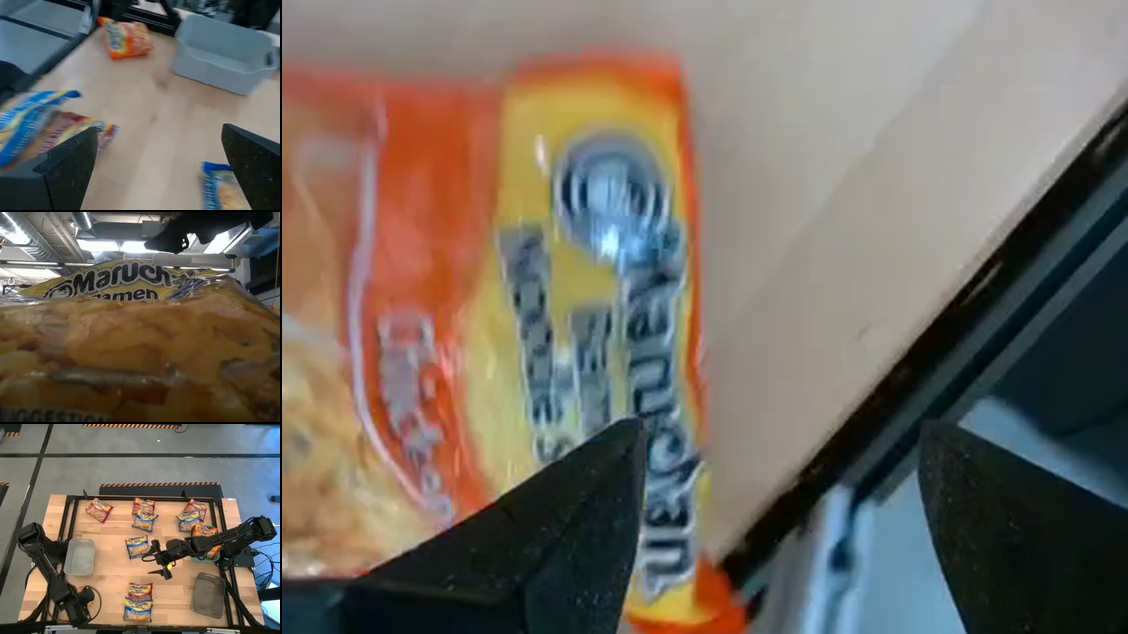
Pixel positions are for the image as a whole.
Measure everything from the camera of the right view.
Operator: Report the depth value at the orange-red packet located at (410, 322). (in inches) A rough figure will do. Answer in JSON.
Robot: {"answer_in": 4}
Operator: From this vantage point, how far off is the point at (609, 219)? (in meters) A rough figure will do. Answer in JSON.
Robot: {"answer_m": 0.11}
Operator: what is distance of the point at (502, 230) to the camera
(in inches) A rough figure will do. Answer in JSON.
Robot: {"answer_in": 4}
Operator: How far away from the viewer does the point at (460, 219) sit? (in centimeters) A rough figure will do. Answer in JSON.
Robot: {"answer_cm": 11}
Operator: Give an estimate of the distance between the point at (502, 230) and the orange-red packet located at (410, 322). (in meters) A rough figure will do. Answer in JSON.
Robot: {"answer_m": 0.02}
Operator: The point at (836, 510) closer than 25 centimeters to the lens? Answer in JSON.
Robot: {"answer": true}
